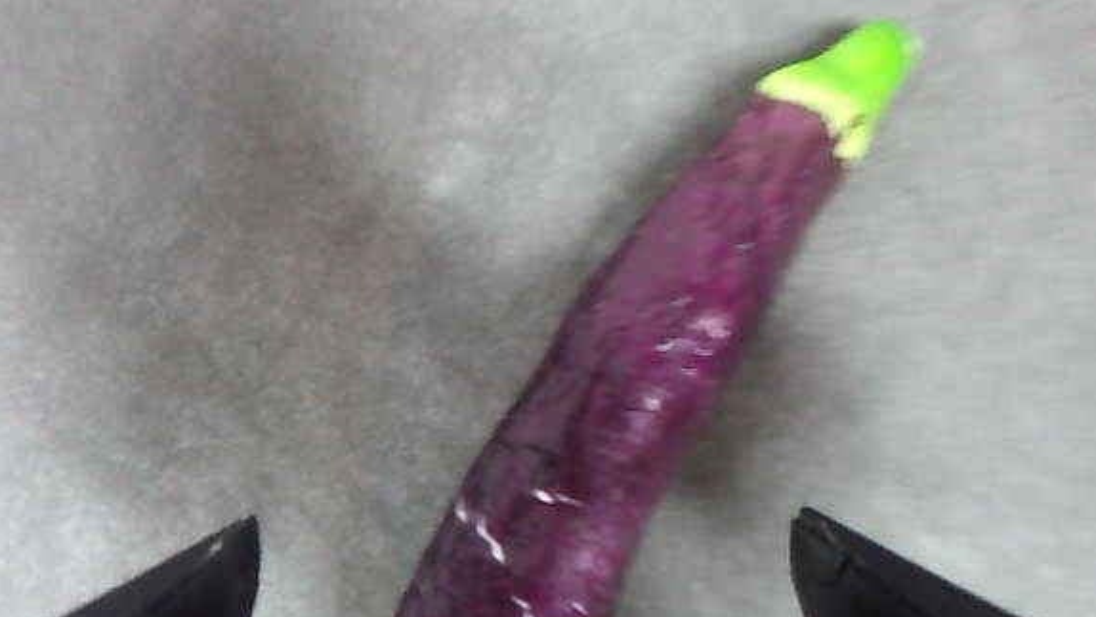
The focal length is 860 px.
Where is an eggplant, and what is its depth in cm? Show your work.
Position in the image: (621, 430)
Endpoints: (548, 349), (696, 428)
Size in the image = √((696 − 548)² + (428 − 349)²) = 168 px
True size ≈ 3.3 cm
Distance = focal length × true size ÷ size in the image = 860 × 3.3 ÷ 168 = 16.9 cm
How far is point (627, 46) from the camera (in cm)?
19.9
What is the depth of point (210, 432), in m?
0.220
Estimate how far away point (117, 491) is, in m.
0.225
